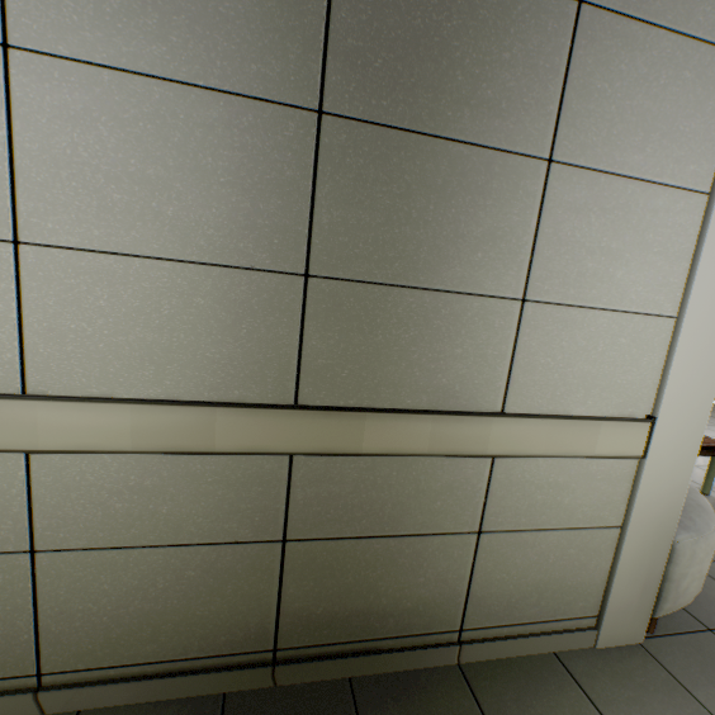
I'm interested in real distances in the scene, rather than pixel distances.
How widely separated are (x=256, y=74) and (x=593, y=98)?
1.14 metres

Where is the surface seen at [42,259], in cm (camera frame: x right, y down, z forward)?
(-90, -28, 117)

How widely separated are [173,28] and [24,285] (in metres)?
0.83

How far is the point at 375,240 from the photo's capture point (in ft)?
4.49

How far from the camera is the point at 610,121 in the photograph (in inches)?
57.7

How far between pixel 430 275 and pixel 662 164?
1001 mm

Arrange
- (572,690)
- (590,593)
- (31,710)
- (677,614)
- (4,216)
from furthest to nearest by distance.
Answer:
1. (677,614)
2. (590,593)
3. (572,690)
4. (31,710)
5. (4,216)

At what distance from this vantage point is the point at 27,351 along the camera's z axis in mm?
1208

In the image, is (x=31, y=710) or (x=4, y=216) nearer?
(x=4, y=216)

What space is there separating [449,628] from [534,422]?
100cm

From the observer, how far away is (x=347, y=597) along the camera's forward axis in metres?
1.62

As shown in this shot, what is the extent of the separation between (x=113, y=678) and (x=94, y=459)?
0.87m

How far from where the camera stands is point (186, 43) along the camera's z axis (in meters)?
1.15

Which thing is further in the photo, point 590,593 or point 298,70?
point 590,593

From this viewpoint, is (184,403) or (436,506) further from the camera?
(436,506)

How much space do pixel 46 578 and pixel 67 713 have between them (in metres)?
0.54

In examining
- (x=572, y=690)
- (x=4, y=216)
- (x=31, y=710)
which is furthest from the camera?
(x=572, y=690)

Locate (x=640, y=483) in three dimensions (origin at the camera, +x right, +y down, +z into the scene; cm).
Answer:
(127, 57, 180)

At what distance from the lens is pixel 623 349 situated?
1.67 metres

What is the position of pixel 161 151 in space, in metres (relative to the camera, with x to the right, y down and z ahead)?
(-0.56, -0.59, 1.19)

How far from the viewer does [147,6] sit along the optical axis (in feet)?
3.67

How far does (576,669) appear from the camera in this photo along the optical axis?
5.95 feet

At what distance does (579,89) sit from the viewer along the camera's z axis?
1420mm
